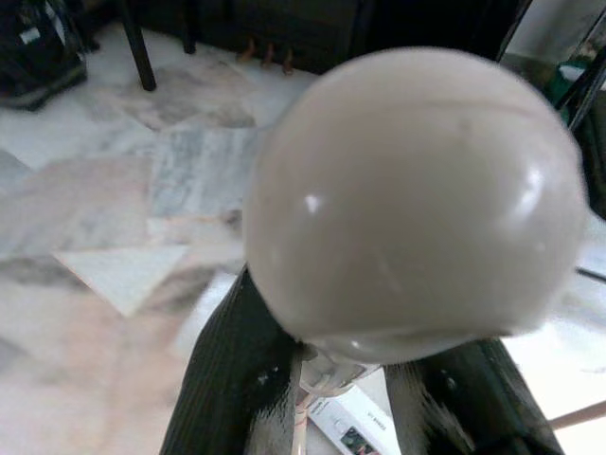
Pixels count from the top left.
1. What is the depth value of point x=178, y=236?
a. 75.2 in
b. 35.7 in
b.
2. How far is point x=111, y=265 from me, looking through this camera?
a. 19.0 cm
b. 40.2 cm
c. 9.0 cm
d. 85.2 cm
d.
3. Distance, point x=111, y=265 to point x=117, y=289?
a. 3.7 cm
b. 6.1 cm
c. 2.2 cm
b.
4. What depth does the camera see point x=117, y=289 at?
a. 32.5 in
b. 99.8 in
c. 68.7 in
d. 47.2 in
a.
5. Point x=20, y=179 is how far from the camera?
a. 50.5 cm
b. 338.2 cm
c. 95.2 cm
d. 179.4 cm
c.
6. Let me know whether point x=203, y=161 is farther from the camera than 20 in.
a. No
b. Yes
b.
